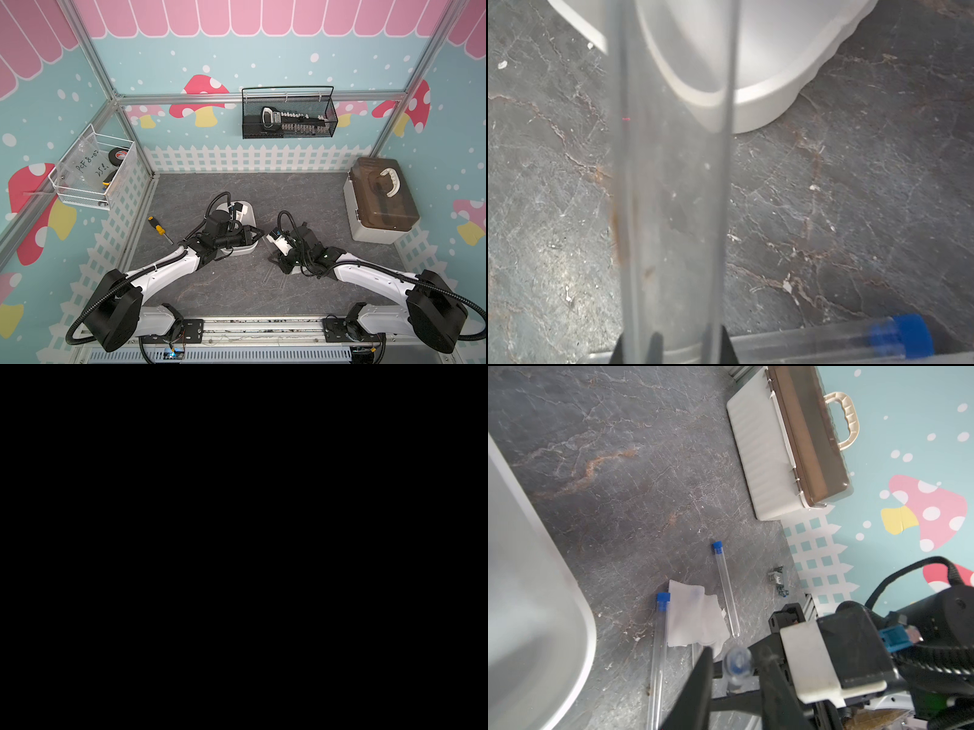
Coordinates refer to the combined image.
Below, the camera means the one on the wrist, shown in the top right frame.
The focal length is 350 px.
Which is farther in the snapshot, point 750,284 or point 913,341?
point 750,284

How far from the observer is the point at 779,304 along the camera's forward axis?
0.602 feet

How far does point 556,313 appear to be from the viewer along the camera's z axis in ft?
0.62

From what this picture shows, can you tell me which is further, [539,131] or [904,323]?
[539,131]

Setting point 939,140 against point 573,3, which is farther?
point 939,140

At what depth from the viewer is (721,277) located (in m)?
0.19

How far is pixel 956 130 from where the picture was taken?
198 mm

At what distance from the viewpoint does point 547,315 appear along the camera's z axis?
0.620 feet

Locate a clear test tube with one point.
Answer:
(669, 126)

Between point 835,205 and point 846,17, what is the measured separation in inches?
3.39

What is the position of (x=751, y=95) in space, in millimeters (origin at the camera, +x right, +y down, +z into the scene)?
(7, -34, 148)

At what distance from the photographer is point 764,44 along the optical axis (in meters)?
0.22

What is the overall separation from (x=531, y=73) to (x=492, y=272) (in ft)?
0.43

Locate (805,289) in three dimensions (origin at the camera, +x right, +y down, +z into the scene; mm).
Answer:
(34, 48, 185)

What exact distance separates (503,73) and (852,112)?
0.24m

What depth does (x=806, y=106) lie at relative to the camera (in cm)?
20.6

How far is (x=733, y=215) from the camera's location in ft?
0.64

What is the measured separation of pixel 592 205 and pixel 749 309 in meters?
0.10
